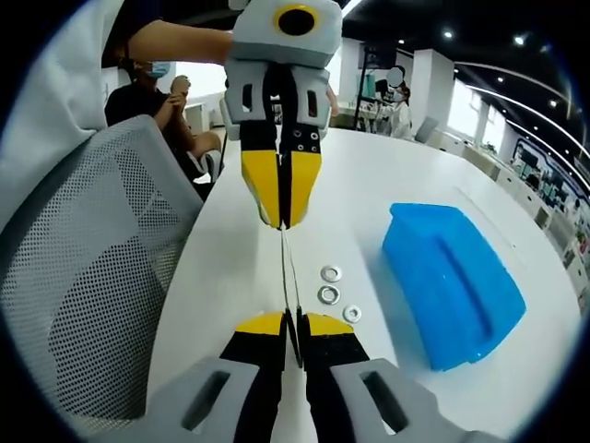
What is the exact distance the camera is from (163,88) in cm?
282.1

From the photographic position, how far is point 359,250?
0.20 metres

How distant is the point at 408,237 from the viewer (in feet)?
0.51

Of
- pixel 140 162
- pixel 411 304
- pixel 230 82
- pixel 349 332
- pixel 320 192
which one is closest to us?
pixel 349 332

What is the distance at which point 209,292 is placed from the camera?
152 mm

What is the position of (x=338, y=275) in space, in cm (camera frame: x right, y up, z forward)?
(3.9, -4.7, 17.6)

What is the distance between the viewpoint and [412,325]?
0.437 feet

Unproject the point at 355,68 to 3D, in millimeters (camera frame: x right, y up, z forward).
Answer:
(1225, 3277, 2958)

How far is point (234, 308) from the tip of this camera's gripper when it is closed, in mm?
58

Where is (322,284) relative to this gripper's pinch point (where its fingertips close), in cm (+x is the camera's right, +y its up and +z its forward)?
(1.9, 0.9, 4.3)

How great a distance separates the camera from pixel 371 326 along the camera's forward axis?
0.14 metres

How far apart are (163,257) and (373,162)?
0.46m

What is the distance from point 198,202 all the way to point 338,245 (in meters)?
0.20

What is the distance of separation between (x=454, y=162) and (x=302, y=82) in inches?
34.30

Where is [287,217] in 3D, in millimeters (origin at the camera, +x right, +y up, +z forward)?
(-6, 5, 119)

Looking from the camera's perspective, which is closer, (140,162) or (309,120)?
(309,120)

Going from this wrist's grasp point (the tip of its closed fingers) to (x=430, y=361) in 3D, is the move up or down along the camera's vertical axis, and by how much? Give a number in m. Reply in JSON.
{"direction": "down", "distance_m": 0.050}

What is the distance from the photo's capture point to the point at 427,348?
0.364ft

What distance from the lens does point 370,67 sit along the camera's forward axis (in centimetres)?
136.2

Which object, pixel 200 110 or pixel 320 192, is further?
pixel 200 110

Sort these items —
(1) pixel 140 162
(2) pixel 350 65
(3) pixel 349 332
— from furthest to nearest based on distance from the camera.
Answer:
(2) pixel 350 65, (1) pixel 140 162, (3) pixel 349 332

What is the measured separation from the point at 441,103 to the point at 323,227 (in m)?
4.65

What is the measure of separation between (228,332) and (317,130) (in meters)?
0.16

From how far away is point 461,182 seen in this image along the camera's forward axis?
43.0 centimetres

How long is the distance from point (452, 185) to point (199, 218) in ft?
1.87

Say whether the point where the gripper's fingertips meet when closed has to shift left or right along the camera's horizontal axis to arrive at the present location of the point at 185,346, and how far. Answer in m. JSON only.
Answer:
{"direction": "left", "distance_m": 0.089}
